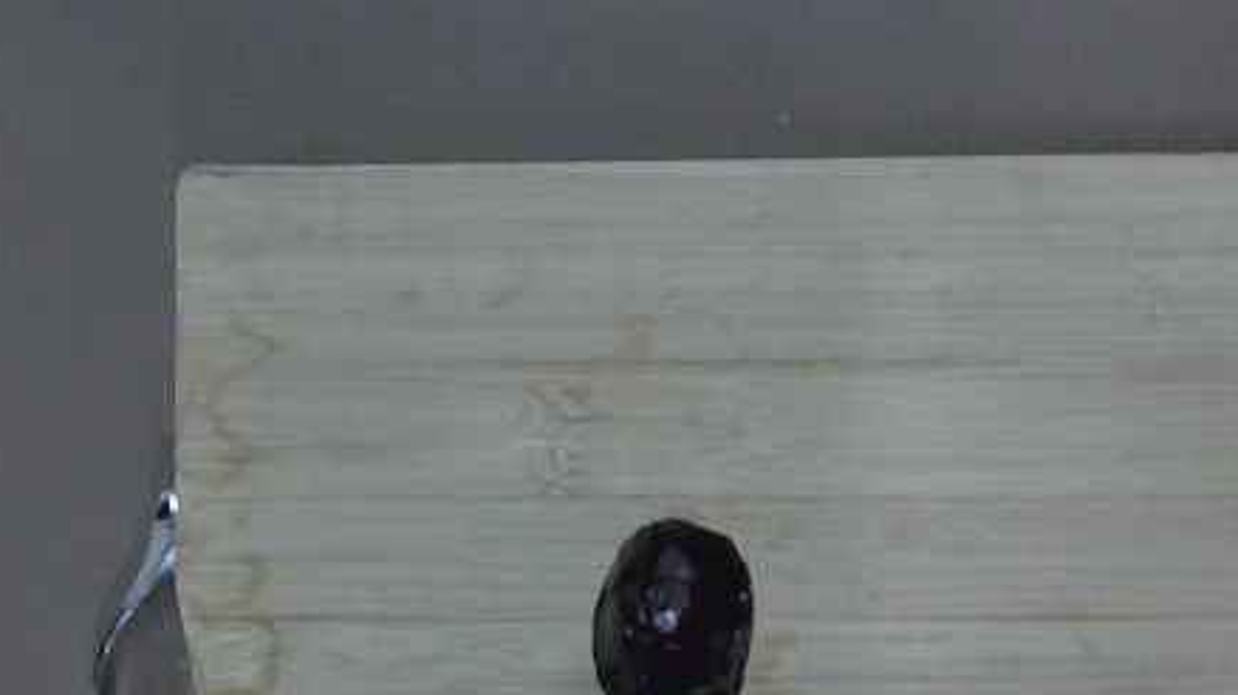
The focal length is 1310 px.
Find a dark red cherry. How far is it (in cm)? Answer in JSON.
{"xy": [671, 617], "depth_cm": 17.5}
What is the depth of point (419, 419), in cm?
24.9
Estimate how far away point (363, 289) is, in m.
0.250
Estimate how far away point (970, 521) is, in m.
0.246
